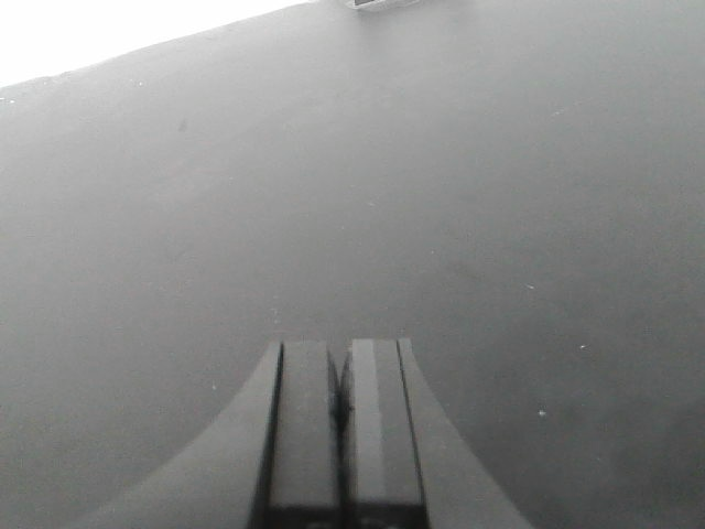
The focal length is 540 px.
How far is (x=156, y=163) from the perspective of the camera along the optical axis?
1.573 feet

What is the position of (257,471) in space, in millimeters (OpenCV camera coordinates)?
(-11, 32, 74)

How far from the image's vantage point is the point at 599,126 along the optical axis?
36.9cm

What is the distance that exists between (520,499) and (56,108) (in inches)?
26.31

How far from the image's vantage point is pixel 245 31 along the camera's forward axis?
740 mm

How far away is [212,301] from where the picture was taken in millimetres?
317

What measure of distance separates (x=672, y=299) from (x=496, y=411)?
9.8 centimetres

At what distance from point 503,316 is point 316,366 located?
178 mm

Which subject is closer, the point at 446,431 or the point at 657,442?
the point at 446,431

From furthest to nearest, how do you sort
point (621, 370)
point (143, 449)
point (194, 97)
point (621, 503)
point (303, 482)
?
point (194, 97) → point (143, 449) → point (621, 370) → point (621, 503) → point (303, 482)

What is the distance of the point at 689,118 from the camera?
0.352m

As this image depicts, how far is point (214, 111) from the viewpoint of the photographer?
547 mm

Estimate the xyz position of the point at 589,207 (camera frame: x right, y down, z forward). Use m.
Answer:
(0.141, -0.018, 0.305)

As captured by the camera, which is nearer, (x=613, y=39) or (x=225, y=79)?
(x=613, y=39)

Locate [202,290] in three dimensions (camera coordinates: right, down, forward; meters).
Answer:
(-0.082, 0.031, 0.327)

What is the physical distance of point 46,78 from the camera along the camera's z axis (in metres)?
0.764

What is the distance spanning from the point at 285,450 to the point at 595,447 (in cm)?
16.2

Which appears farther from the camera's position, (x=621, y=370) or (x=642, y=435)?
(x=621, y=370)

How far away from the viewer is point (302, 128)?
471 millimetres

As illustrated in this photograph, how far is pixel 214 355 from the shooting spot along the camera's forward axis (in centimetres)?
28.2

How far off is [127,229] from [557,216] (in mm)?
296

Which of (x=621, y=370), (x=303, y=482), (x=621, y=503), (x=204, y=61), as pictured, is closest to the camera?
(x=303, y=482)

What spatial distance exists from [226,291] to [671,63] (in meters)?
0.373
